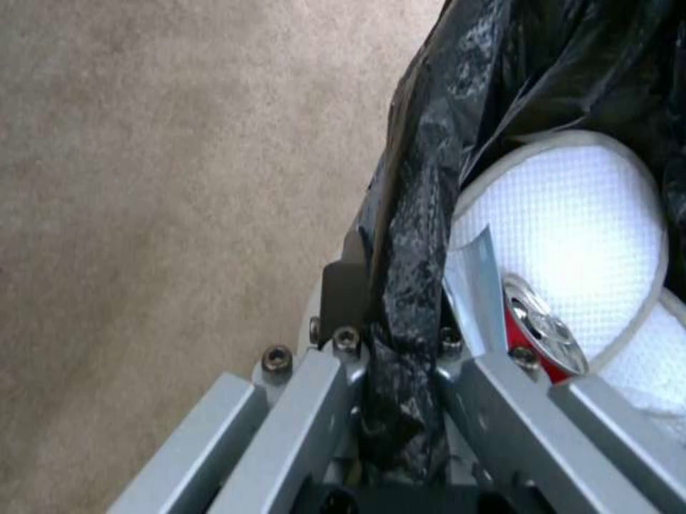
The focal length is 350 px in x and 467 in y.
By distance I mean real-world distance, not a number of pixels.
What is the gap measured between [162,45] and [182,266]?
0.834ft

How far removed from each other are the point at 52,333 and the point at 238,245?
0.644ft

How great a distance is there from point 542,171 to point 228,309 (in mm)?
341

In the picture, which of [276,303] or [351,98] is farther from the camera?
[351,98]

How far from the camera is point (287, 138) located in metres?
0.528

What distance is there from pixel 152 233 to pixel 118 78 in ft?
0.563

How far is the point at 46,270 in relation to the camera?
357 millimetres

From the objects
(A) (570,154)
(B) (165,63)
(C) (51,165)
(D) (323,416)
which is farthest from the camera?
(B) (165,63)

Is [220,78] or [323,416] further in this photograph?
[220,78]

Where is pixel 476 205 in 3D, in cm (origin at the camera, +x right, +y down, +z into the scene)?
(7.7, -2.1, 20.2)

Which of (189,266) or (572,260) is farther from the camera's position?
(189,266)

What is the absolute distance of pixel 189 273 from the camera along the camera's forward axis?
41.1cm

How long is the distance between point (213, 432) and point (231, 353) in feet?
1.147

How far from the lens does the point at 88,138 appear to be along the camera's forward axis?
414 millimetres

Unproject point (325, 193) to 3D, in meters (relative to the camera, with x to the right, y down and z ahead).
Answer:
(-0.024, -0.068, 0.524)

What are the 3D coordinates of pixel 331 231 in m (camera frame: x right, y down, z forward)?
(-0.014, -0.025, 0.509)

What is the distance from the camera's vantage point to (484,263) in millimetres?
190

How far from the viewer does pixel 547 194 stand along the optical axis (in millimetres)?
199

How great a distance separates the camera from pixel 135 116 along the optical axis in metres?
0.444

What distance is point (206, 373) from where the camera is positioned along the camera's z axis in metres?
0.387

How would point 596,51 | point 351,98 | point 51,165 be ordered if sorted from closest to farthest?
point 596,51, point 51,165, point 351,98

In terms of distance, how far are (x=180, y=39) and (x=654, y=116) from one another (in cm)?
54.4

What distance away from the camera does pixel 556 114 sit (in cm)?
18.5
